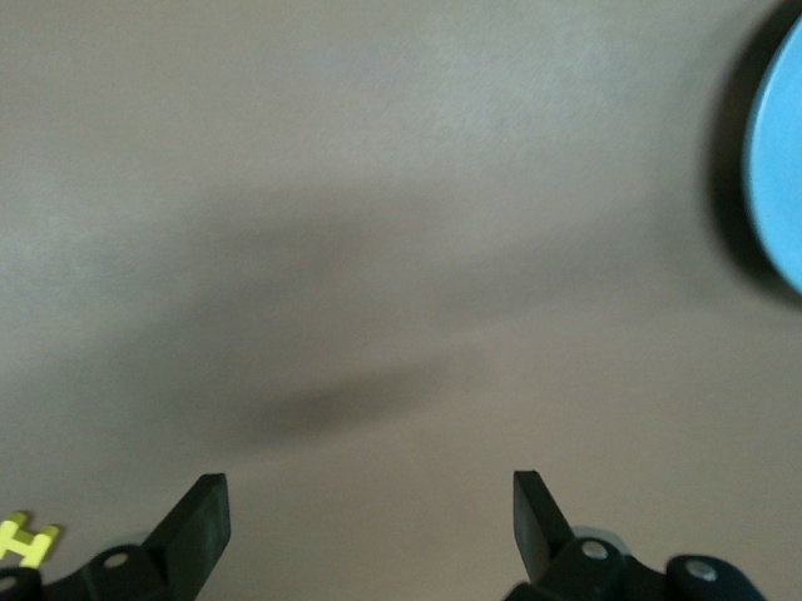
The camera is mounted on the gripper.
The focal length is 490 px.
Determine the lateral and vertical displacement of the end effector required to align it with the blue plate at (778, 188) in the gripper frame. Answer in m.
Shift 0.215 m right and 0.110 m up.
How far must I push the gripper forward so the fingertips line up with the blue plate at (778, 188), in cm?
I'd say 10.8 cm.
